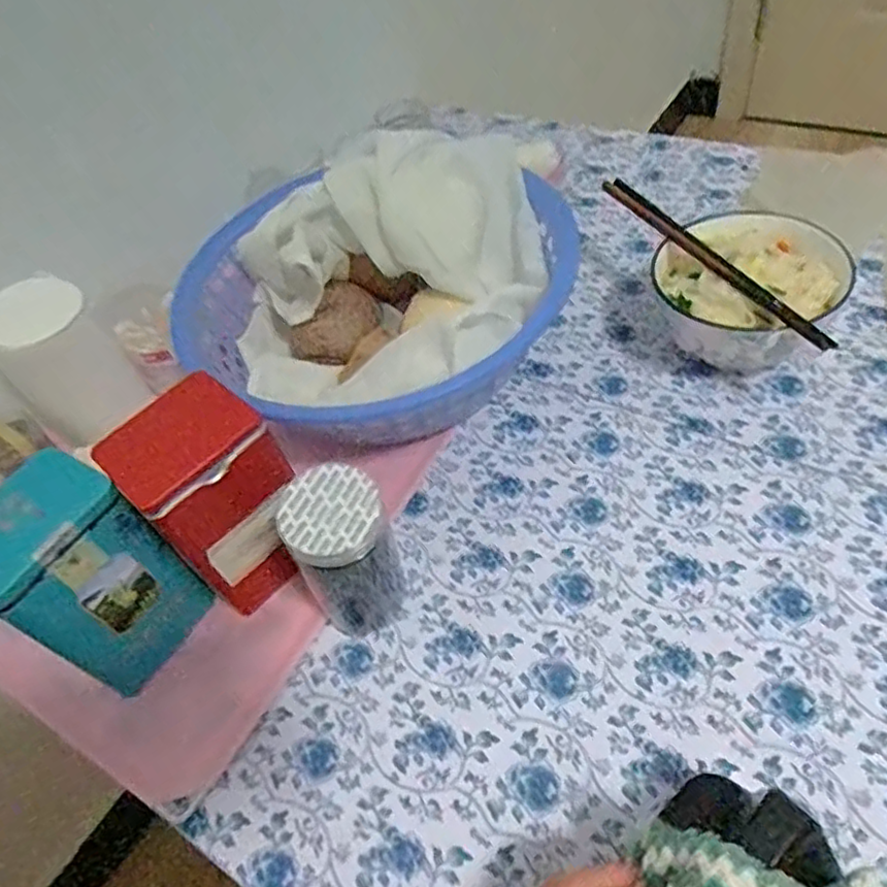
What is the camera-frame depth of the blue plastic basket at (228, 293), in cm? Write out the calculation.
Edge pixels: (170, 306), (564, 306)
True size across the line of sight ≈ 31.2 cm
Size in pixels = 564 - 170 = 394 px
Focal length ≈ 670 px
Distance = focal length * true size / size in pixels = 670 * 31.2 / 394 = 53.1 cm
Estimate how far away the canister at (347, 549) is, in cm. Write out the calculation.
Edge pixels: (306, 470), (385, 627)
True size across the line of sight ≈ 10.5 cm
Size in pixels = sqrt((385 - 306)^2 + (627 - 470)^2) = 176 px
Distance = focal length * true size / size in pixels = 670 * 10.5 / 176 = 40.0 cm
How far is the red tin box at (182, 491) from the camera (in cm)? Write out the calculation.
Edge pixels: (142, 409), (291, 579)
True size across the line of sight ≈ 14.5 cm
Size in pixels = sqrt((291 - 142)^2 + (579 - 409)^2) = 226 px
Distance = focal length * true size / size in pixels = 670 * 14.5 / 226 = 43.0 cm
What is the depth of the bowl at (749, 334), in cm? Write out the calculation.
Edge pixels: (649, 278), (855, 278)
True size across the line of sight ≈ 15.9 cm
Size in pixels = 855 - 649 = 206 px
Distance = focal length * true size / size in pixels = 670 * 15.9 / 206 = 51.7 cm
